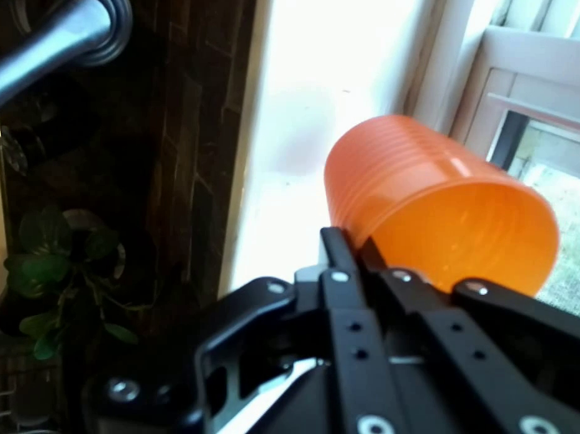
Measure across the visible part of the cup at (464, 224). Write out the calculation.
Real size ≈ 9.7 cm
Endpoints: (329, 154), (551, 270)
Apparent size = √((551 − 329)² + (270 − 154)²) = 250 px
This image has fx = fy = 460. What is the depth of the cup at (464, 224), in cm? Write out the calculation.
Depth = focal length × real size ÷ apparent size = 460 × 9.7 ÷ 250 = 17.8 cm
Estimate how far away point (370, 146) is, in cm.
18.4
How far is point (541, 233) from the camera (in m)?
0.166
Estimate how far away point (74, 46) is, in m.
0.184
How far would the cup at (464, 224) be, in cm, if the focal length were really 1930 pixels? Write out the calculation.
Depth = focal length × real size ÷ apparent size = 1930 × 9.7 ÷ 250 = 74.9 cm
